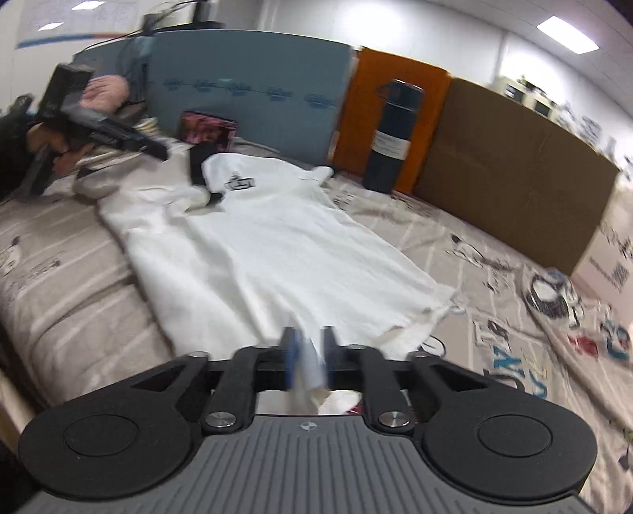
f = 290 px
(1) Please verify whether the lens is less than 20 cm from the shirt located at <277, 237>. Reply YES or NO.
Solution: NO
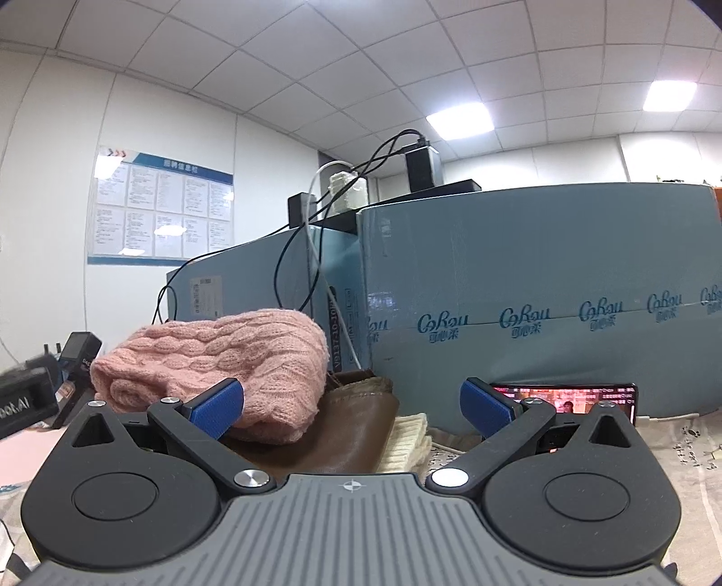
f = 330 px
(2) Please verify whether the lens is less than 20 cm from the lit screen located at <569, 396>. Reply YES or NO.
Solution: NO
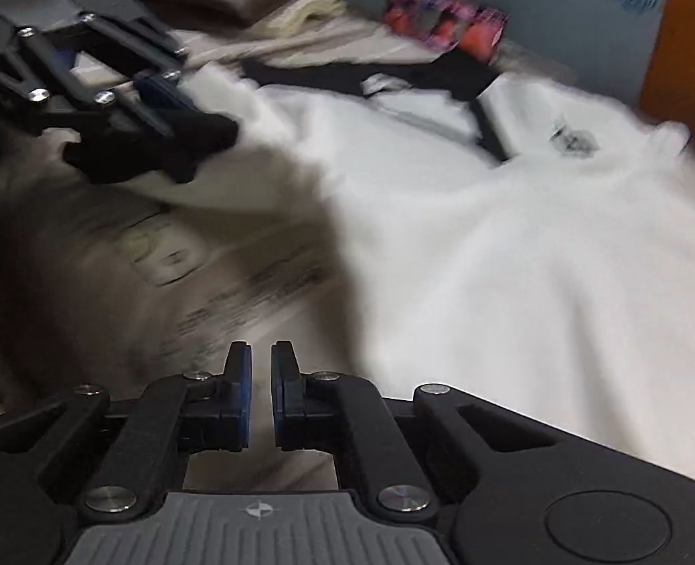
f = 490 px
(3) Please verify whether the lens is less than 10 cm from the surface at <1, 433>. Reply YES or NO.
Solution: YES
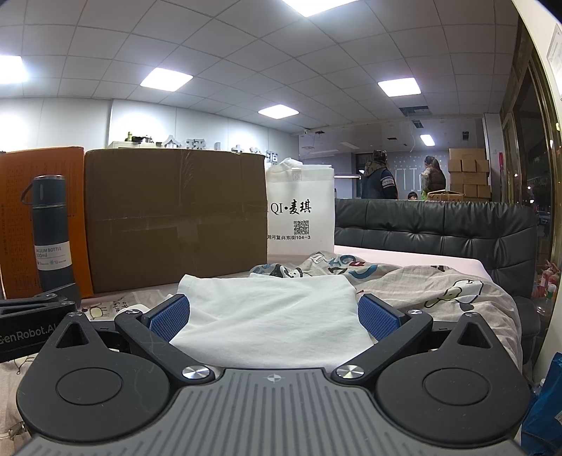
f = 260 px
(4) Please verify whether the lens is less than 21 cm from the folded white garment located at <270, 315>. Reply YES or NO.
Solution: NO
